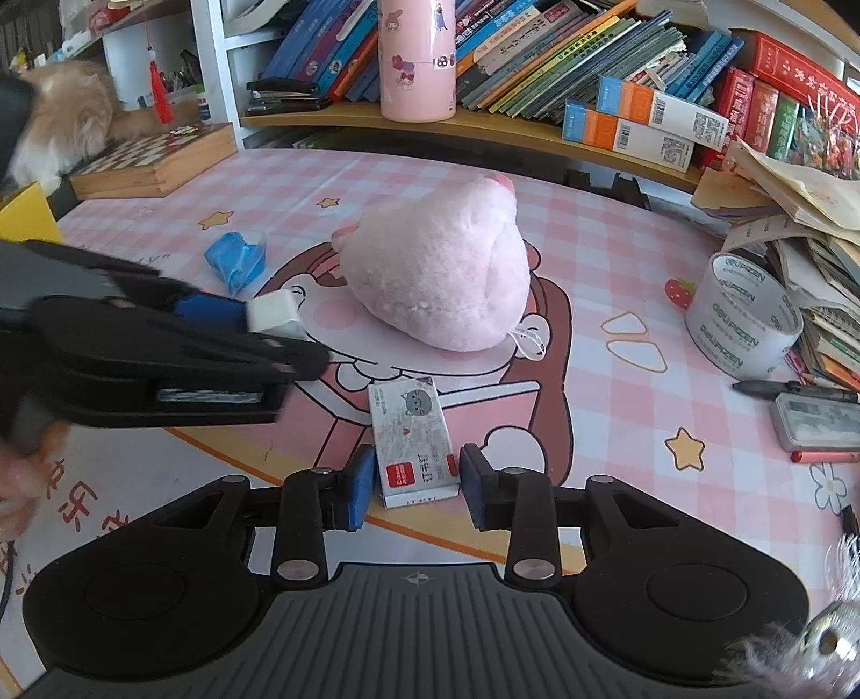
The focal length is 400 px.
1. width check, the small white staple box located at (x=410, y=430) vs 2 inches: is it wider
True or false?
False
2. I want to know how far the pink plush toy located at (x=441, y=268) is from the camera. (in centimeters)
Approx. 16.4 centimeters
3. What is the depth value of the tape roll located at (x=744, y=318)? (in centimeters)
Approx. 17.5 centimeters
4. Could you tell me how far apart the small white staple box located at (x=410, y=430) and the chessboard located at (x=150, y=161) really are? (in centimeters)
Approx. 46.3 centimeters
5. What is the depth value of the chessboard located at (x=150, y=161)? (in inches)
Approx. 14.2 inches
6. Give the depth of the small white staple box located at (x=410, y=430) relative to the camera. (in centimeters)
Approx. 14.5 centimeters
